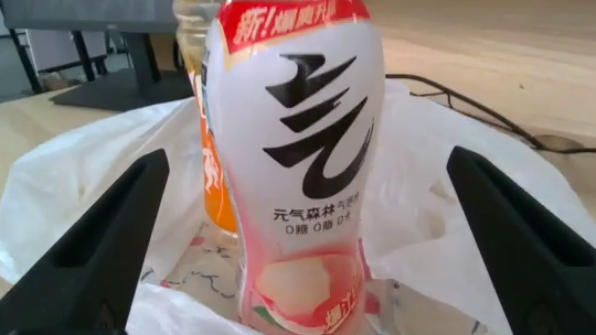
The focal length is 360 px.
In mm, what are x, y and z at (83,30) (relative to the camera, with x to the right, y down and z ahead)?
(-339, -217, 550)

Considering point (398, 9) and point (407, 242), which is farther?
point (398, 9)

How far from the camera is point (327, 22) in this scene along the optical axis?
10.0cm

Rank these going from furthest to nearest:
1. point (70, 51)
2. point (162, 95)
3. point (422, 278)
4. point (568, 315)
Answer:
point (70, 51) → point (162, 95) → point (422, 278) → point (568, 315)

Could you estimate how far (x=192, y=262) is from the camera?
0.826ft

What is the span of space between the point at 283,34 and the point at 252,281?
106 mm

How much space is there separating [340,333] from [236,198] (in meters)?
0.09

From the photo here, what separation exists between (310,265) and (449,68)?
1.336ft

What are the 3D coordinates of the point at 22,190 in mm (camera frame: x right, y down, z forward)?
(-176, 14, 219)

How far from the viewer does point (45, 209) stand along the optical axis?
226mm

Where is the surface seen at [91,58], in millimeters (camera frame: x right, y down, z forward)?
(-574, -302, 968)

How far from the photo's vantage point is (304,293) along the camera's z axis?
149mm

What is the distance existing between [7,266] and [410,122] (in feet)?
0.84

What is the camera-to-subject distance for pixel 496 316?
160 millimetres

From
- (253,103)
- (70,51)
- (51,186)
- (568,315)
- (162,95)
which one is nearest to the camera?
(568,315)

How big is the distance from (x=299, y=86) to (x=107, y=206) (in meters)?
0.06

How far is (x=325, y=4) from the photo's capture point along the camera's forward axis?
0.329 ft

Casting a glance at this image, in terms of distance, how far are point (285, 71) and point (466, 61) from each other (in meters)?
0.42

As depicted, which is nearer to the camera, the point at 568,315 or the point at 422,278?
the point at 568,315

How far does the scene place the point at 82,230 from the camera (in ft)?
0.26

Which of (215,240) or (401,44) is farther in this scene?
(401,44)

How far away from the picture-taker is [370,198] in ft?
0.76

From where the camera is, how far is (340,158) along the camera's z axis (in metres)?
0.12
